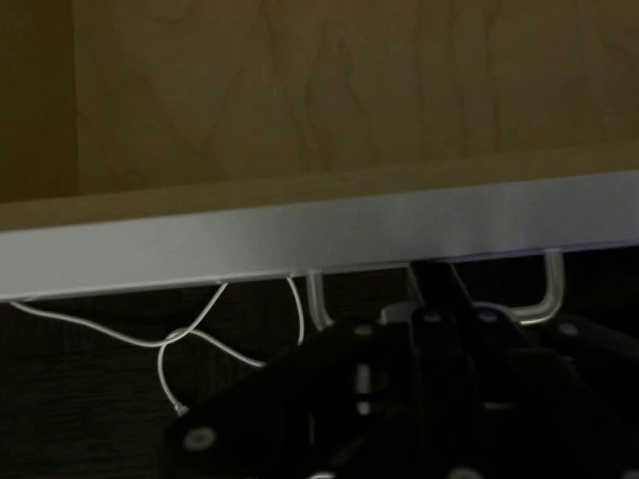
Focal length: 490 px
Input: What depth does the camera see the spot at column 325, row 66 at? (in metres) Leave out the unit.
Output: 0.246
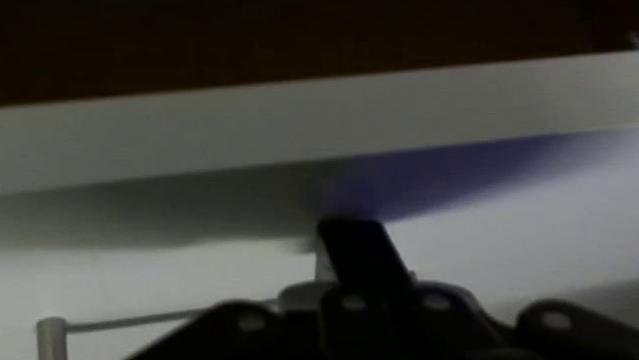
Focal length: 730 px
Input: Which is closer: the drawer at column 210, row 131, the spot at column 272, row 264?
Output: drawer at column 210, row 131
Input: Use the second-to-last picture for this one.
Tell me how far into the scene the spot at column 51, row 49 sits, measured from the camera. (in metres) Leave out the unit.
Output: 0.241
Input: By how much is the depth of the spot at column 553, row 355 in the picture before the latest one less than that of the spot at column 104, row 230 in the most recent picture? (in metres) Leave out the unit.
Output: 0.044
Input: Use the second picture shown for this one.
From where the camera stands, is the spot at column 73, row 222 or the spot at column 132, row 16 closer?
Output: spot at column 73, row 222
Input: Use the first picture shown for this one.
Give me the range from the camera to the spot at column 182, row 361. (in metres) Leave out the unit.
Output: 0.969
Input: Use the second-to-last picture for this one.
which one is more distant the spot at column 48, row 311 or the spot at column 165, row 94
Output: spot at column 48, row 311
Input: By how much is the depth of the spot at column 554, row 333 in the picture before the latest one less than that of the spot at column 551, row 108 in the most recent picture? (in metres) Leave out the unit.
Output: 0.032
